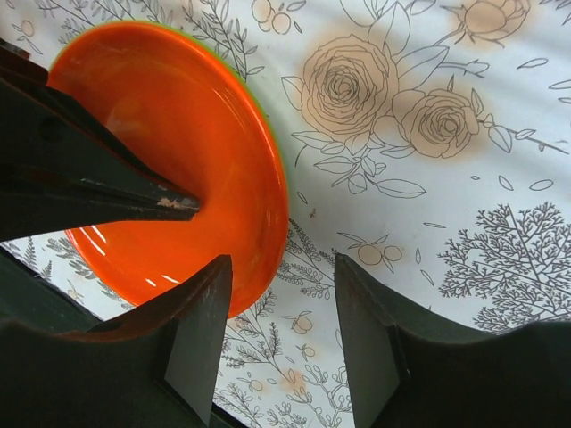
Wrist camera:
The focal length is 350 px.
Operator: Compare the depth of the spot at pixel (334, 374) and the spot at pixel (427, 79); which is closer to the camera?
Robot: the spot at pixel (427, 79)
Operator: Compare the depth of the spot at pixel (114, 95) and the spot at pixel (129, 231); which is closer to the camera?
Robot: the spot at pixel (114, 95)
Operator: Compare the depth of the spot at pixel (401, 377) and the spot at pixel (302, 358); which is closer to the camera?
Robot: the spot at pixel (401, 377)
Operator: Give an estimate of the distance between the spot at pixel (427, 79) and the spot at pixel (129, 231).
Robot: ~176mm
Operator: What is the Euclidean distance between the spot at pixel (302, 358) and the spot at pixel (401, 377)?
Robot: ~160mm
Operator: Check: the spot at pixel (318, 370) nearer than 100mm to camera? Answer yes or no.
Robot: no
